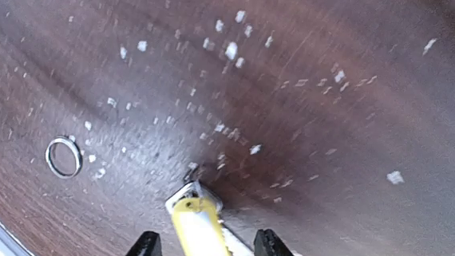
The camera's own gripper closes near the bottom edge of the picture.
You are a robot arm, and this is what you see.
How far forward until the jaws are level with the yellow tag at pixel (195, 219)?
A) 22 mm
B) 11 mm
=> A)
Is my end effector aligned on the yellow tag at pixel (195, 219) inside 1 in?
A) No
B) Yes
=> B)
